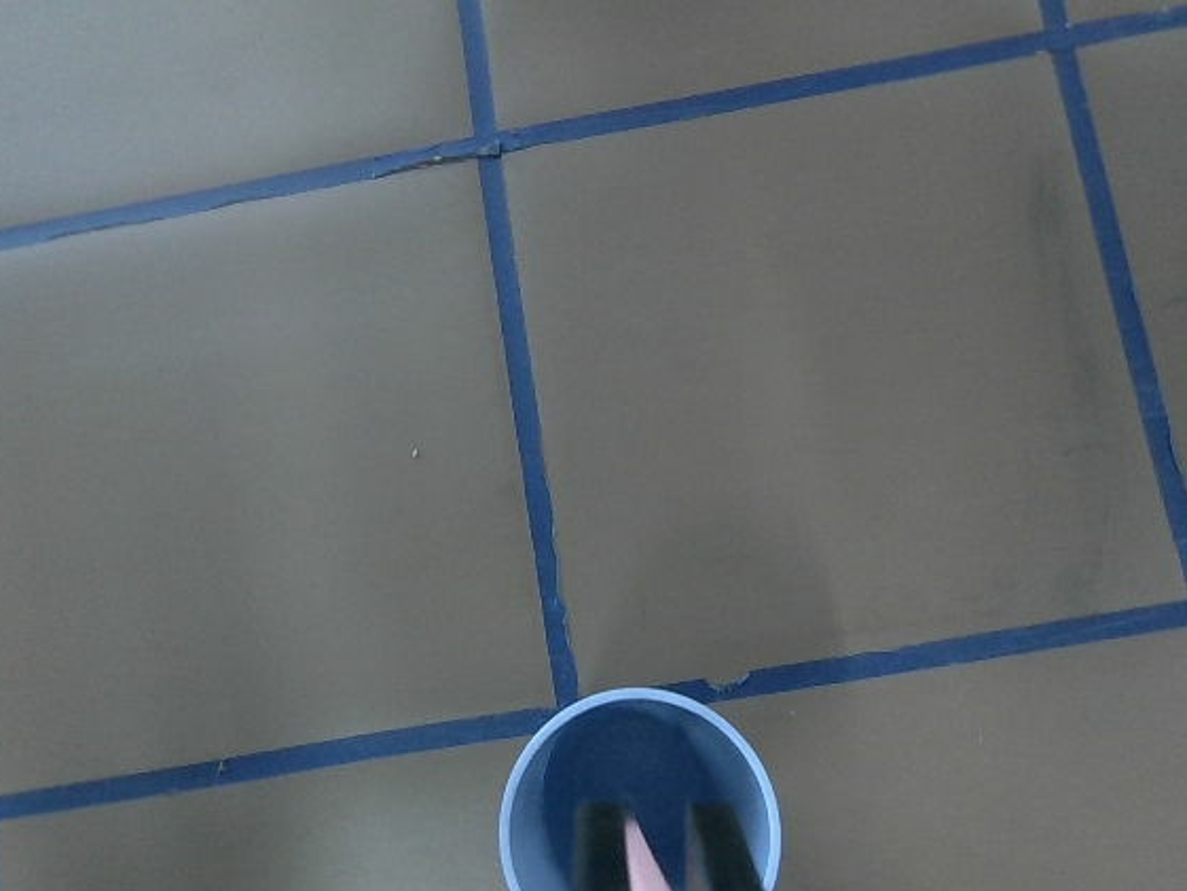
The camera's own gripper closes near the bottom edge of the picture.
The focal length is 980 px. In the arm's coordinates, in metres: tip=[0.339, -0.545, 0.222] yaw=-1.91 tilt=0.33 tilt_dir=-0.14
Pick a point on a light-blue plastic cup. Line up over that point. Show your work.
Light-blue plastic cup: at (646, 750)
Where the gripper would land: (657, 784)
Gap right in the image ≈ -0.003 m
Gap up in the image ≈ 0.013 m
Image right, in the arm's axes = (cos(yaw), sin(yaw)) = (cos(-1.91), sin(-1.91)) = (-0.333, -0.943)
Image up, in the arm's axes = (-sin(yaw), cos(yaw)) = (0.943, -0.333)
Move = gap right × image right + gap up × image up = -0.003 × (-0.333, -0.943) + 0.013 × (0.943, -0.333) = (0.013, -0.002) m
New position = tip + move = (0.339, -0.545) + (0.013, -0.002) = (0.352, -0.547) m
Distance to move = √(0.013² + (-0.002)²) = 0.013 m
Already lined up (within 0.02 m)? 0.013 < 0.02, so yes
